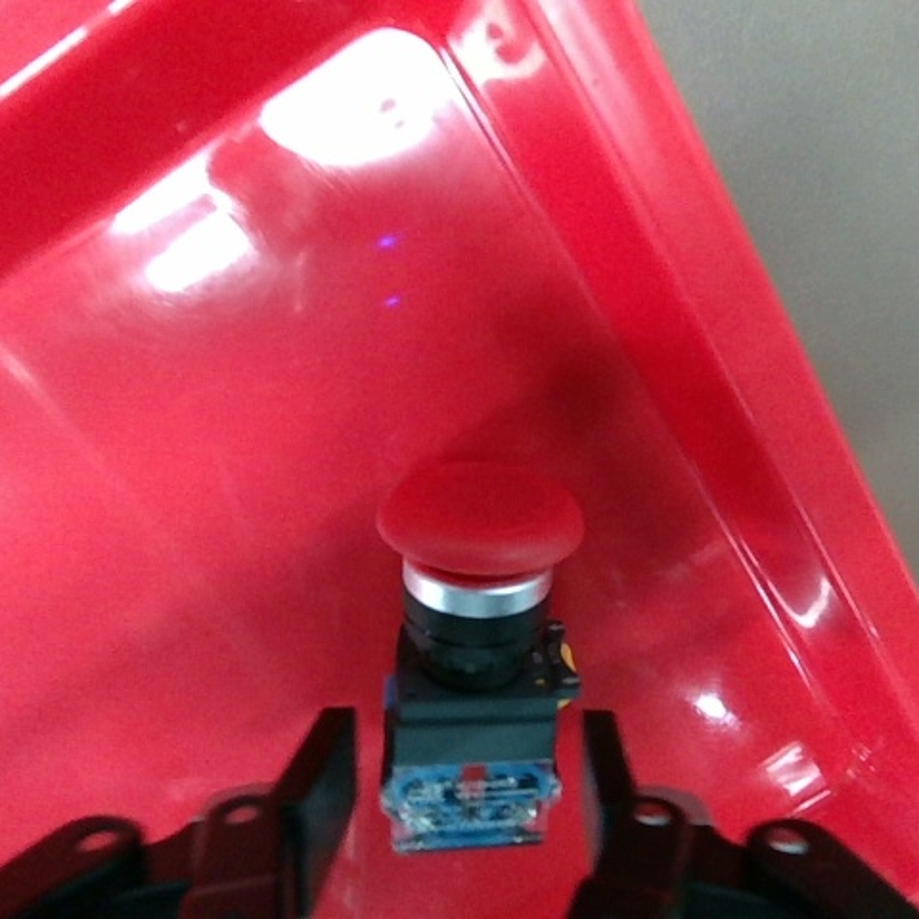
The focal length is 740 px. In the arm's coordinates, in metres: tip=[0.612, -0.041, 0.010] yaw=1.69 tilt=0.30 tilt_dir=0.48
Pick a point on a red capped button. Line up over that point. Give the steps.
Red capped button: pixel (475, 527)
Going straight down, the gripper lands at: (466, 748)
Gap right in the picture ≈ 0.004 m
Gap up in the picture ≈ 0.060 m
Picture right, in the arm's axes = (cos(yaw), sin(yaw)) = (cos(1.69), sin(1.69)) = (-0.119, 0.993)
Picture up, in the arm's axes = (-sin(yaw), cos(yaw)) = (-0.993, -0.119)
Move = gap right · picture right + gap up · picture up = 0.004 · (-0.119, 0.993) + 0.060 · (-0.993, -0.119) = (-0.060, -0.003) m
Goal = tip + move = (0.612, -0.041) + (-0.060, -0.003) = (0.552, -0.044) m
Length of the move = √((-0.060)² + (-0.003)²) = 0.060 m
Already lined up (within 0.02 m)? 0.060 ≥ 0.02, so no
